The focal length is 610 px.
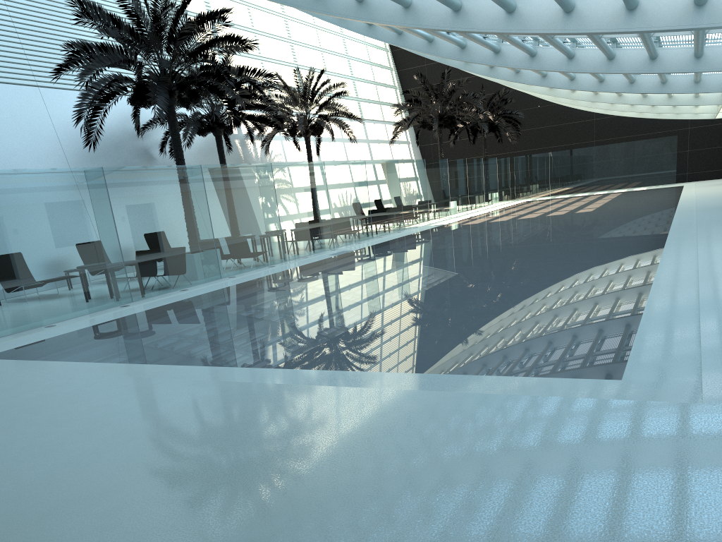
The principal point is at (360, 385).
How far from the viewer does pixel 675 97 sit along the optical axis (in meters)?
24.8

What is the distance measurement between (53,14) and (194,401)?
775 inches

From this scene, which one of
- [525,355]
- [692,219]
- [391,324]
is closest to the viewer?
[525,355]

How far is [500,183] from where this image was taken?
3639 cm

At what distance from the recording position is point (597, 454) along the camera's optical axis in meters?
3.61

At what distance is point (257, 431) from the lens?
462 cm

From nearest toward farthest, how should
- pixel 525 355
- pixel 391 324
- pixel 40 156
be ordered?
pixel 525 355, pixel 391 324, pixel 40 156

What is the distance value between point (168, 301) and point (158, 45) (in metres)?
5.67

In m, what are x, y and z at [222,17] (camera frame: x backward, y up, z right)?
(-13.32, 7.96, -3.00)

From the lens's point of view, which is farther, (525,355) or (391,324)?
(391,324)

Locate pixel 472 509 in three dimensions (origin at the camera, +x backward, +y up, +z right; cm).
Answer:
(-317, -64, 57)

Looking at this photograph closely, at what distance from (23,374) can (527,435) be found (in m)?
6.19

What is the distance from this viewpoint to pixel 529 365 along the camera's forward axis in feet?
18.3

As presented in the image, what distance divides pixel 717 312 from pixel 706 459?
3.71 m

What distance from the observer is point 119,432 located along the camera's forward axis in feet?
16.3

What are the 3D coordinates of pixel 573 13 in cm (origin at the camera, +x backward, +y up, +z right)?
(-998, 603, 345)

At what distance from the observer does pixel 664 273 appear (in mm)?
9132

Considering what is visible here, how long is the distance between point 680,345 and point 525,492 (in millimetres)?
3184

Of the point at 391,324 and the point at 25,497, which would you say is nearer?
the point at 25,497

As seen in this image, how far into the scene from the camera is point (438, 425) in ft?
14.2

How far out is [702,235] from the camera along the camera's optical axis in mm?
12509

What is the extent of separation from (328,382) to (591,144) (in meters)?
38.3

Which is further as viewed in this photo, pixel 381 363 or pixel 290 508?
pixel 381 363
